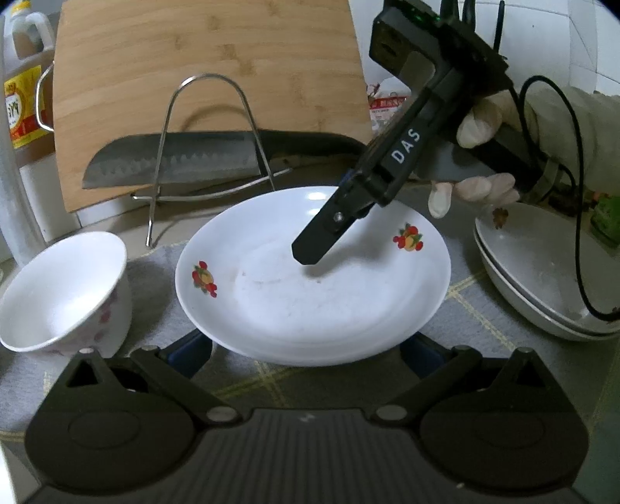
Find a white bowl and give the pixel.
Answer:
(58, 295)

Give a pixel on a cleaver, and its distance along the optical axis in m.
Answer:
(174,163), 0.234 m

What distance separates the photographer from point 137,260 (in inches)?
9.08

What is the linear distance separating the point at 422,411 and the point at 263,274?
14.5 centimetres

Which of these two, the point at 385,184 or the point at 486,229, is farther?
the point at 486,229

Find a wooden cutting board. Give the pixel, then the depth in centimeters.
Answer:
[213, 48], 22.1 centimeters

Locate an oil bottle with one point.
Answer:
(23,97)

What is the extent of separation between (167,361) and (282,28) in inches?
12.97

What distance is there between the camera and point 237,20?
0.22 metres

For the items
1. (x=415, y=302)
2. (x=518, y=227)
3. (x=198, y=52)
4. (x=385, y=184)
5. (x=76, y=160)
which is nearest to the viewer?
(x=385, y=184)

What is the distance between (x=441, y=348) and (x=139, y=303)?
19.7 cm

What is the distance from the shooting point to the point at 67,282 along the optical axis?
15.8 centimetres

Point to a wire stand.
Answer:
(209, 155)

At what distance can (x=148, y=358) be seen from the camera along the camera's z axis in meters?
0.08

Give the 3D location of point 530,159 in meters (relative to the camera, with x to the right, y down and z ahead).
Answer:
(0.161, -0.072, 0.153)

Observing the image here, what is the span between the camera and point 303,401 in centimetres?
13.5

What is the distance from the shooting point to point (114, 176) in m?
0.21

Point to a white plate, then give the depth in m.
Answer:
[310,295], 0.176 m

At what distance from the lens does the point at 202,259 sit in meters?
0.18

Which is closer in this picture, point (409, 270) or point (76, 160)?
point (409, 270)

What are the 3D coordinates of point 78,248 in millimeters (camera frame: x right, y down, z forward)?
(-167, -7, 161)

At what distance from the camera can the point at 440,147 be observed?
0.16 m

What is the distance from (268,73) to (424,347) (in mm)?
286
